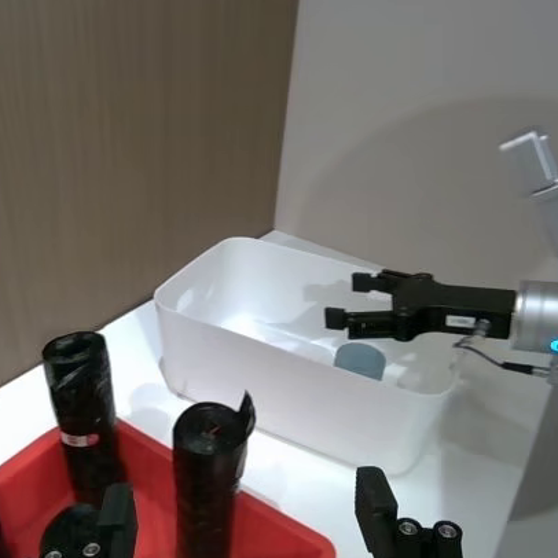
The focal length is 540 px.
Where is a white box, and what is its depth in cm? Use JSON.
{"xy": [241, 312], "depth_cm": 70.9}
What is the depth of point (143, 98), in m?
0.61
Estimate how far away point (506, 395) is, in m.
0.62
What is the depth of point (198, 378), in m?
0.56
